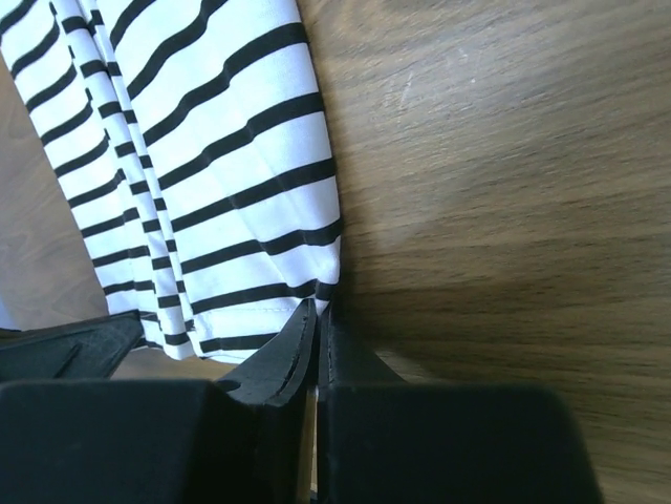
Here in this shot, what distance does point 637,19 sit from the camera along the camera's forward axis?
70 millimetres

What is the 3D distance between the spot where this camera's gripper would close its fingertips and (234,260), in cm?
3.8

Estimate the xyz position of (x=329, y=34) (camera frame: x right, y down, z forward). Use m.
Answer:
(-0.002, -0.057, 0.106)

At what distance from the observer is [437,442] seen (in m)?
0.03

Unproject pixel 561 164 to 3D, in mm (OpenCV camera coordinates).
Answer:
(47, -19, 85)

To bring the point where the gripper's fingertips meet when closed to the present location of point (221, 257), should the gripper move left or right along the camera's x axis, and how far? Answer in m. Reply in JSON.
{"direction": "left", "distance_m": 0.039}

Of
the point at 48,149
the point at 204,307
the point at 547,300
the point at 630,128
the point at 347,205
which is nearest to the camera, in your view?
the point at 630,128

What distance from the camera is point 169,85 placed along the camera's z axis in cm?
14.5

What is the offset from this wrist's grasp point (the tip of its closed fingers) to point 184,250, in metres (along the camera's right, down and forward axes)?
(-0.059, -0.021, 0.025)

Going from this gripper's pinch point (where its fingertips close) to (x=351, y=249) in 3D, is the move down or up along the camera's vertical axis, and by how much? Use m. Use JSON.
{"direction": "up", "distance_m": 0.021}

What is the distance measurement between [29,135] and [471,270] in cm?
28.8

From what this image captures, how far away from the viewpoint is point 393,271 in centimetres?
12.3

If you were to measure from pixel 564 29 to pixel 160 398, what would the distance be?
0.293 feet

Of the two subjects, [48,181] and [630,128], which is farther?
[48,181]

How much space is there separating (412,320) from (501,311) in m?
0.03

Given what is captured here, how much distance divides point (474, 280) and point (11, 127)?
32.0 centimetres

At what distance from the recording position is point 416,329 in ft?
0.41

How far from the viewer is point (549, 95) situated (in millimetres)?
82

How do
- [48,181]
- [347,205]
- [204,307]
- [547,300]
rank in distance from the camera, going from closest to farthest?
[547,300]
[347,205]
[204,307]
[48,181]

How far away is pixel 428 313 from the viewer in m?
0.12

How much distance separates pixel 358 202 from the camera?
12.2cm

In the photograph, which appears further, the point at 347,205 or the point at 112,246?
the point at 112,246

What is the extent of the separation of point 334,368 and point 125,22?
0.14 metres

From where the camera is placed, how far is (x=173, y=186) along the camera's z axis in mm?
164

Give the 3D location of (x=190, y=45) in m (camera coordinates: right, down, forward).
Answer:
(-0.047, -0.067, 0.132)

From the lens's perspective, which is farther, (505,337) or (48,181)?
(48,181)
